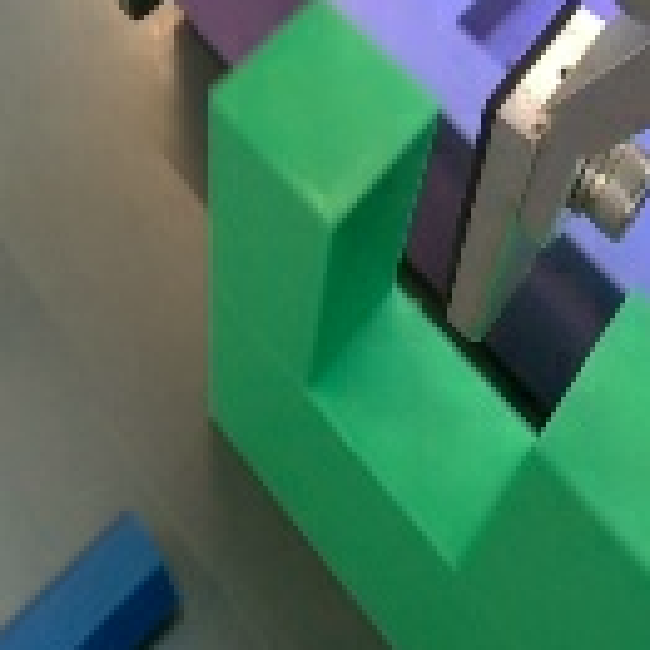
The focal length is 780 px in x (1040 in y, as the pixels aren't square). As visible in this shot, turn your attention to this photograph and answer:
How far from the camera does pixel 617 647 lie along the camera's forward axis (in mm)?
127

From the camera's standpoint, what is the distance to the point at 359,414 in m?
0.166

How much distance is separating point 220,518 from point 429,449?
6.9 centimetres

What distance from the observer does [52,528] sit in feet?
0.659

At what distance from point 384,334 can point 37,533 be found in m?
0.100

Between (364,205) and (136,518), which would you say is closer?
(364,205)

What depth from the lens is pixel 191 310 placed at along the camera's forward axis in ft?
0.759

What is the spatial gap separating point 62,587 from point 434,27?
145mm

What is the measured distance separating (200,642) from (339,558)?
0.126 feet

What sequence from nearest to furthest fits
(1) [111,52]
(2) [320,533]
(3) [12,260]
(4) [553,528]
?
1. (4) [553,528]
2. (2) [320,533]
3. (3) [12,260]
4. (1) [111,52]

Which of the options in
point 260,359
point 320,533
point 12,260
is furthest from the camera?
point 12,260

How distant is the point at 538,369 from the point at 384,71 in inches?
4.18

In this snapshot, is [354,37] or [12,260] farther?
[12,260]

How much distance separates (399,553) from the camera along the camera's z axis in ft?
0.558

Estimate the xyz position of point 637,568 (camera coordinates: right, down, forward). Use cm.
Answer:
(4.4, 2.6, 11.4)

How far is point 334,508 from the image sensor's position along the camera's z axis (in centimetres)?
18.4

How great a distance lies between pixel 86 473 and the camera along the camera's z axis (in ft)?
0.682

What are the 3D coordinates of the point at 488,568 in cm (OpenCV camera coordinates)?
(2.9, 3.3, 14.5)

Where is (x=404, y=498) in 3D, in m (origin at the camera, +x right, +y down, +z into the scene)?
(0.016, 0.026, 0.160)

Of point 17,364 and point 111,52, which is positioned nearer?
point 17,364

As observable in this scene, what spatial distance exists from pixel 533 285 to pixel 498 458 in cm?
5.6

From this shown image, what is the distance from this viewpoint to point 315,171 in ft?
0.431

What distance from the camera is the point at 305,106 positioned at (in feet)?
0.449
